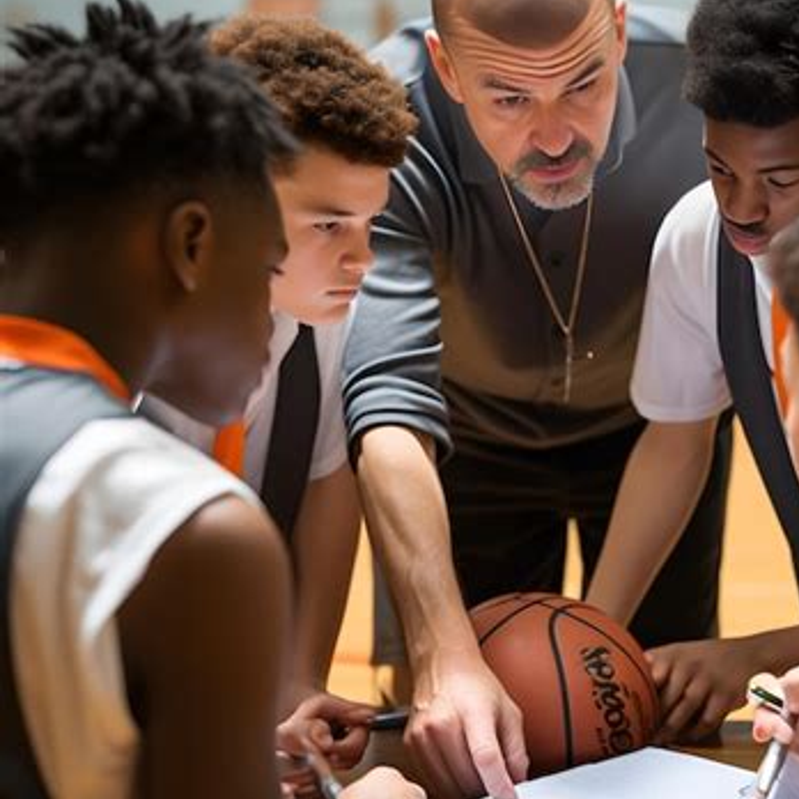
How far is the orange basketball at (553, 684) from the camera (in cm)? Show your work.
Edge pixels: (536, 593), (599, 761)
Physical span: about 22.1 cm
Apparent span = sqrt((599 - 536)^2 + (761 - 593)^2) = 179 px
Focal length: about 1770 px
Depth = focal length * physical span / apparent span = 1770 * 22.1 / 179 = 218.5 cm
